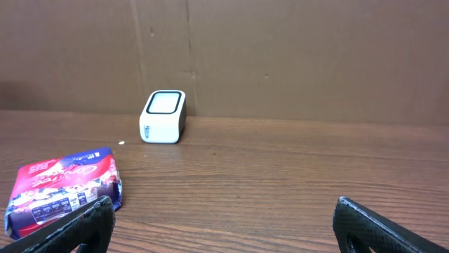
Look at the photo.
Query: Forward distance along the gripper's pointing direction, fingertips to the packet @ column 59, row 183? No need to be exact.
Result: 17 centimetres
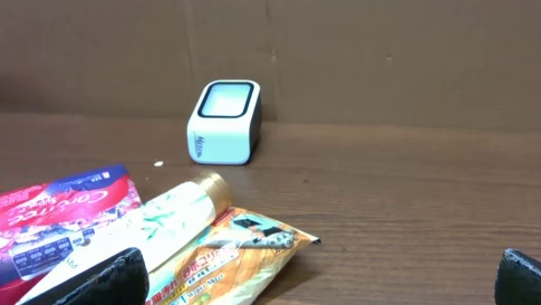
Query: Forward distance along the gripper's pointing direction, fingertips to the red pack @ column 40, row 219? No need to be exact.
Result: 18 centimetres
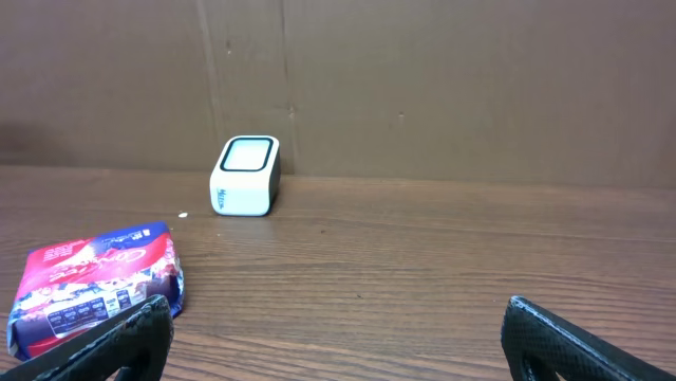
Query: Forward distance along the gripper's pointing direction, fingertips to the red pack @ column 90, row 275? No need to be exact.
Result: 17 centimetres
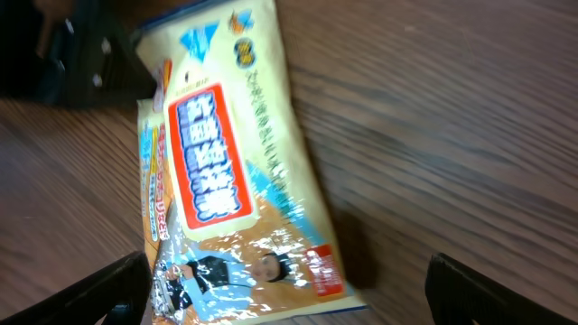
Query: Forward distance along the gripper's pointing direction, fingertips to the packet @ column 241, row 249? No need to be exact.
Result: 7 centimetres
